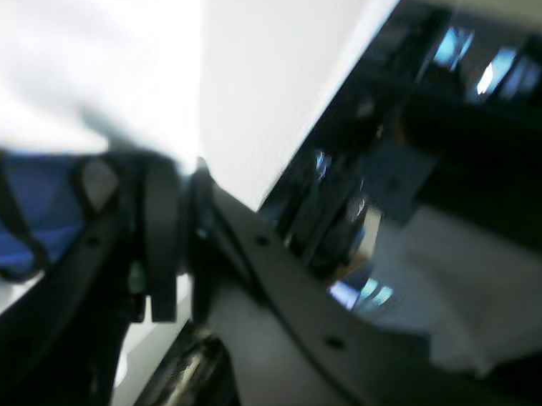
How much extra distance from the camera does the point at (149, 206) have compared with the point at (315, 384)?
33 mm
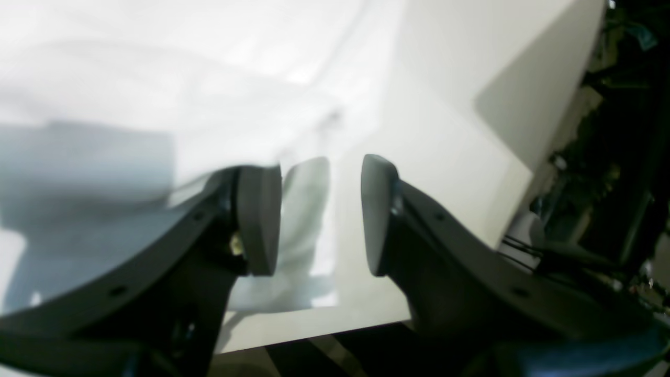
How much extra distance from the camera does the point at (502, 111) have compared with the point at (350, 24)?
112 mm
